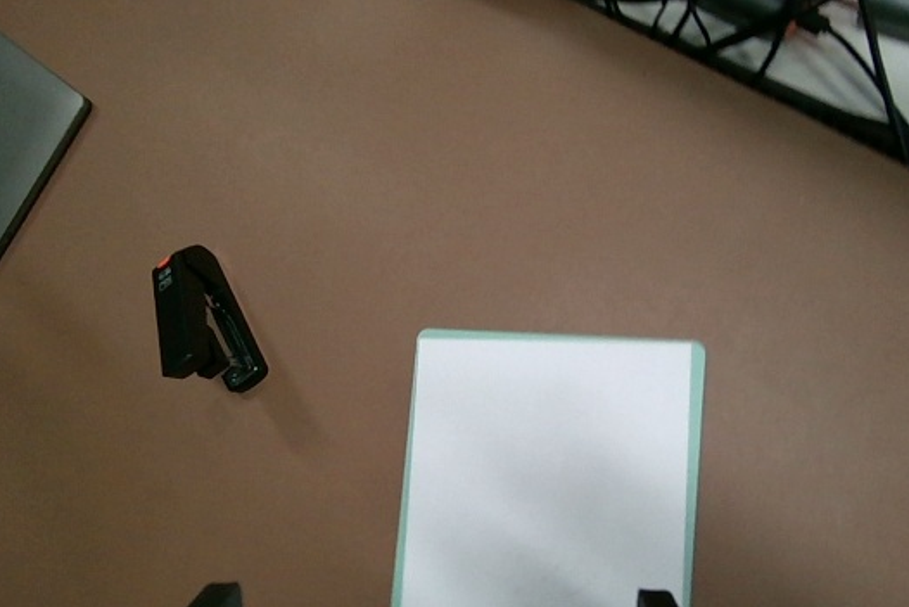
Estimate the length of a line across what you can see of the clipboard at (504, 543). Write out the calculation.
Physical size ≈ 22.0 cm
Edges: (400, 533), (692, 562)
Size in pixels = √((692 - 400)² + (562 - 533)²) = 293 px
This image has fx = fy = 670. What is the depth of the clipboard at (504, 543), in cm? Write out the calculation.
Depth = focal length · physical size / size in pixels = 670 · 22.0 / 293 = 50.3 cm
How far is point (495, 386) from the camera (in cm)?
51.7
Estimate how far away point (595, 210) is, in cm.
51.2
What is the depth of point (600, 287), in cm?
50.3
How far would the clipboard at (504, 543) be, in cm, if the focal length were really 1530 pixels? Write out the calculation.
Depth = focal length · physical size / size in pixels = 1530 · 22.0 / 293 = 114.9 cm
